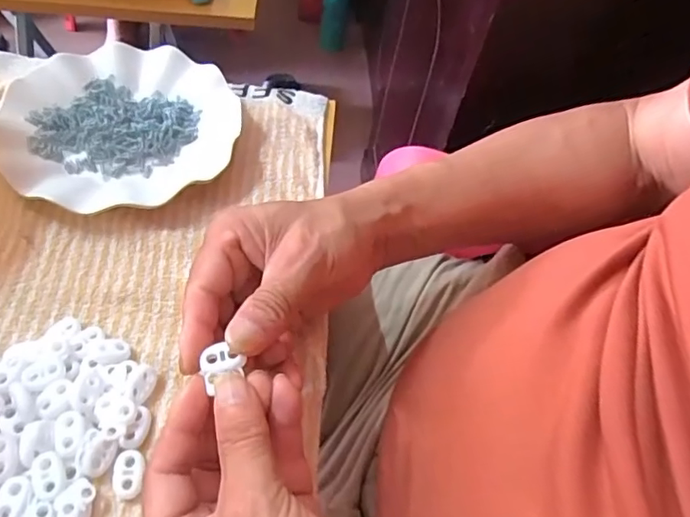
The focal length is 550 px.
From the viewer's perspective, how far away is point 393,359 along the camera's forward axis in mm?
404

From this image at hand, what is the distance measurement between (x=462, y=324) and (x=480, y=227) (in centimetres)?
7.2

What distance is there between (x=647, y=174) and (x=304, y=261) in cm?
26.1

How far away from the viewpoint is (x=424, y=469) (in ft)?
0.922

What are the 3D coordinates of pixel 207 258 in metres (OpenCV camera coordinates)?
(-0.071, 0.000, 0.280)

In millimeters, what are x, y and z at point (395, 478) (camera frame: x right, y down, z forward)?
(24, 112, 303)

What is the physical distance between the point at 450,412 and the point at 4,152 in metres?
0.335

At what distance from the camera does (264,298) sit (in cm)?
27.5

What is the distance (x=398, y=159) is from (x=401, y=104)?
0.414m

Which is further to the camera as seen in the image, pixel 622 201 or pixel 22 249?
pixel 622 201

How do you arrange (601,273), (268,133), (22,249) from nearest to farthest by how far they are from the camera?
(601,273) < (22,249) < (268,133)

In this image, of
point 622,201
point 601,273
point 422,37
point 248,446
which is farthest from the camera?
point 422,37

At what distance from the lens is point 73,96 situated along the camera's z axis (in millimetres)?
426

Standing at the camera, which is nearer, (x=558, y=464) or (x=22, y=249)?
(x=558, y=464)

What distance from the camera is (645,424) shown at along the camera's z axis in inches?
8.86

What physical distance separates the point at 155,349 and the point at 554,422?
8.18 inches

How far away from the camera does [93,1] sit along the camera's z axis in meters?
0.530

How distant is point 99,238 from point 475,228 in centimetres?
24.6

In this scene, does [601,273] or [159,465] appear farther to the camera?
[601,273]

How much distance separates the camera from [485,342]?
299 mm

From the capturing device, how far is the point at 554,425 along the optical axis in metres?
0.243

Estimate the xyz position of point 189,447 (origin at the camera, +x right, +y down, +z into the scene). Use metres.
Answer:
(-0.070, 0.083, 0.247)

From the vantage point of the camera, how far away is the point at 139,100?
0.438 metres
